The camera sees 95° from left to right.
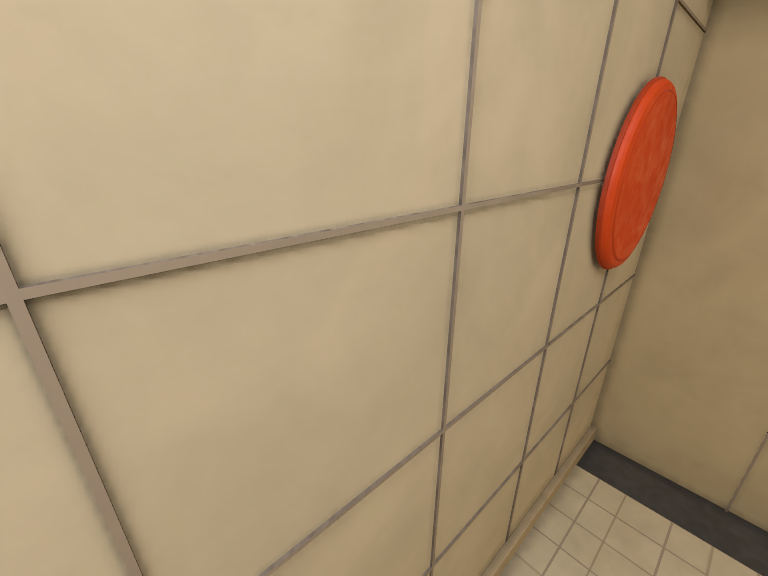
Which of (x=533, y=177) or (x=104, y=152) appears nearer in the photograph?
(x=104, y=152)

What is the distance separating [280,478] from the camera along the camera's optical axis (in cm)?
45.1

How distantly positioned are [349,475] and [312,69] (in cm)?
54.6

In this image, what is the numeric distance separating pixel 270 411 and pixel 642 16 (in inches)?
45.22

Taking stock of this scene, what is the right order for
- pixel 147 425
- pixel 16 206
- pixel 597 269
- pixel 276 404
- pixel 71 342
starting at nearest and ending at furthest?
pixel 16 206, pixel 71 342, pixel 147 425, pixel 276 404, pixel 597 269

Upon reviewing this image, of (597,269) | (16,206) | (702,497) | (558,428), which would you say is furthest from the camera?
(702,497)

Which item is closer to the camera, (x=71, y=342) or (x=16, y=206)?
(x=16, y=206)

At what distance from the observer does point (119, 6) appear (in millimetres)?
232

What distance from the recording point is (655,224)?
1.460 meters

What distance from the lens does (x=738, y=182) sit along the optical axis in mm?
1253

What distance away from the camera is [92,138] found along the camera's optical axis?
241 mm

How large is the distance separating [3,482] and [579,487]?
6.470ft

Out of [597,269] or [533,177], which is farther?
[597,269]

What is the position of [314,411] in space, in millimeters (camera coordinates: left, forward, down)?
(91, 459, 161)

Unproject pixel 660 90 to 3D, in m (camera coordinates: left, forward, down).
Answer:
(-0.738, 0.936, -0.527)

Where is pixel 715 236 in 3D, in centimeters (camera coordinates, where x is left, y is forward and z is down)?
(-126.0, 133.4, -19.6)

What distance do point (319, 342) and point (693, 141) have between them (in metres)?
1.636

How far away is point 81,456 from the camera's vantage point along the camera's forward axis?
11.25 inches

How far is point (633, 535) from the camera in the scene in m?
1.428

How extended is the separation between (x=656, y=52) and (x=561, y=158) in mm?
558

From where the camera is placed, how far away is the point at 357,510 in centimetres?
59.3

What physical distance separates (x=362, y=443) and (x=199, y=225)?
16.00 inches

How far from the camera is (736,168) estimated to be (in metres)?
1.248
